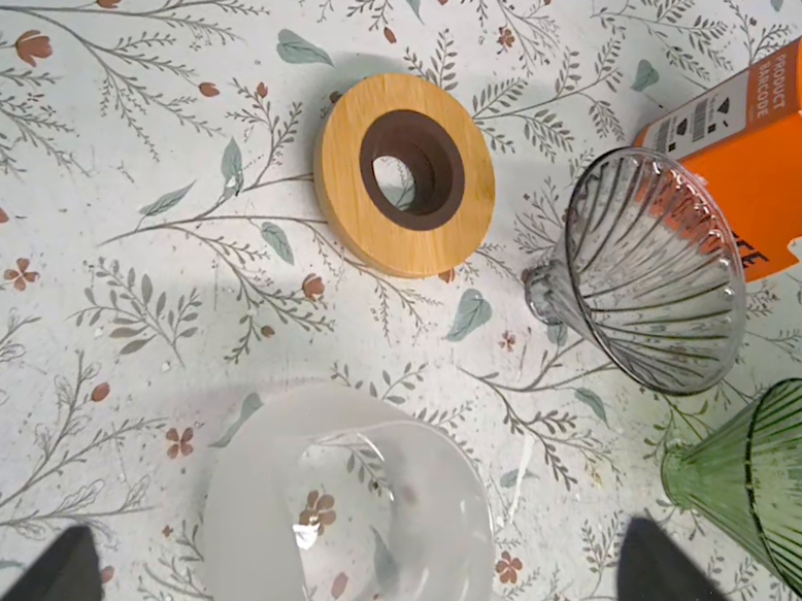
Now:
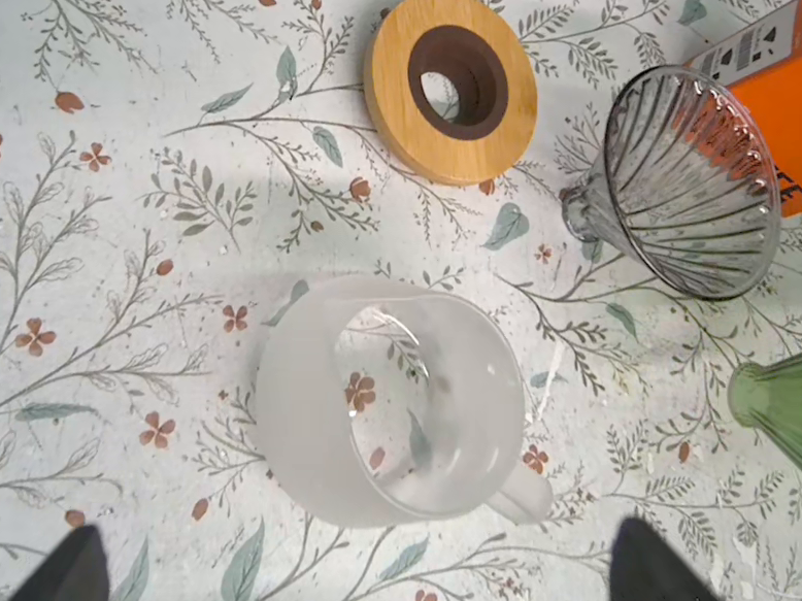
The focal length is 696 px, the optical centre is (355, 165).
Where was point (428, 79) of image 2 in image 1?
[381, 165]
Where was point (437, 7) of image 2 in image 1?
[388, 91]
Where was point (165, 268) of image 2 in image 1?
[100, 393]
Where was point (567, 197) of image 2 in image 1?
[529, 278]
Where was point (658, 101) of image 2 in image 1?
[617, 184]
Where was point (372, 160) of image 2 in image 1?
[325, 254]
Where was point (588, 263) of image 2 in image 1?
[554, 347]
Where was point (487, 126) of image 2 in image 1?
[443, 213]
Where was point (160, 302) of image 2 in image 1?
[95, 432]
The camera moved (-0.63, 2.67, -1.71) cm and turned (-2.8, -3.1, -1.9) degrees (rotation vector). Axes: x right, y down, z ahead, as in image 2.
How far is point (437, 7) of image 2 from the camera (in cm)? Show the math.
In image 1: (388, 91)
Lens distortion: small, but non-square pixels can throw off triangulation
Depth ≈ 37.2 cm
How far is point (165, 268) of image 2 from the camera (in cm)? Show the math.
In image 1: (100, 393)
Lens distortion: small, but non-square pixels can throw off triangulation
Depth ≈ 31.4 cm
